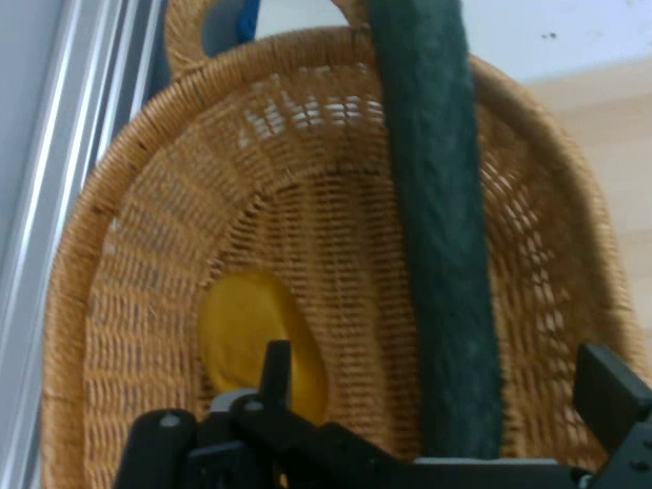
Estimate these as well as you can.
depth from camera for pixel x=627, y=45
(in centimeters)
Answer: 36.2 centimeters
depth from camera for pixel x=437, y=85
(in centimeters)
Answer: 25.5 centimeters
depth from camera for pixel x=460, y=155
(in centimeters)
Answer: 25.6 centimeters
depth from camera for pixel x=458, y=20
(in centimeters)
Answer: 25.8 centimeters
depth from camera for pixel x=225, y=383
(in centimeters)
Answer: 30.0 centimeters
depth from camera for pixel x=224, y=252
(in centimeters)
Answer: 37.3 centimeters
